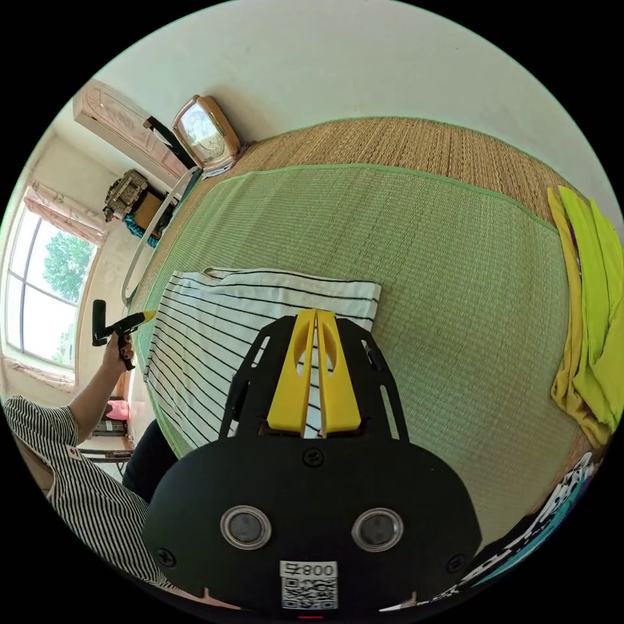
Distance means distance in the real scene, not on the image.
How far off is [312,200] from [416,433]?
376 mm

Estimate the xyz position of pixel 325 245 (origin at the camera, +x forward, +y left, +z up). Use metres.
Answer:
(0.252, -0.018, 0.105)

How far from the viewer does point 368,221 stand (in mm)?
233

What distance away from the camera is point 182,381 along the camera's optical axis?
1.013 feet

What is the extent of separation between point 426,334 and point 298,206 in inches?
11.68

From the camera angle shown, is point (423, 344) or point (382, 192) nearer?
point (423, 344)

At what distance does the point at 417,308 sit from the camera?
0.598ft

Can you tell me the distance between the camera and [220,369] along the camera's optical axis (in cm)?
26.9

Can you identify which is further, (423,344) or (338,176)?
(338,176)

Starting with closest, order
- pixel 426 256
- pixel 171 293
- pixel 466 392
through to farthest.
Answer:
1. pixel 466 392
2. pixel 426 256
3. pixel 171 293

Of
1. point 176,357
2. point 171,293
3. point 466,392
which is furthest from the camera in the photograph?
point 171,293

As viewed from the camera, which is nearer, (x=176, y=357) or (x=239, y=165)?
(x=176, y=357)

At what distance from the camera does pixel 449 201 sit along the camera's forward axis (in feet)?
0.61

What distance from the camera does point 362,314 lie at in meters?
0.20

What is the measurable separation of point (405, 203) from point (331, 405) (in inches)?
10.99

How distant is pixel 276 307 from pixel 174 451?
0.43 m

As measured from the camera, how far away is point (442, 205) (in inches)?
7.42

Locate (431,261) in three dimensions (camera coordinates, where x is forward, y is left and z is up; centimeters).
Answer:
(18.5, -14.2, 6.7)

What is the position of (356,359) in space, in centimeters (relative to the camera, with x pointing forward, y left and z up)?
(8.4, -2.1, -2.0)

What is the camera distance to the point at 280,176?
13.90 inches

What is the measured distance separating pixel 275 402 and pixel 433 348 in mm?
173

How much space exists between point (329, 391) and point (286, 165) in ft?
1.68

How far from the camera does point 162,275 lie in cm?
53.2
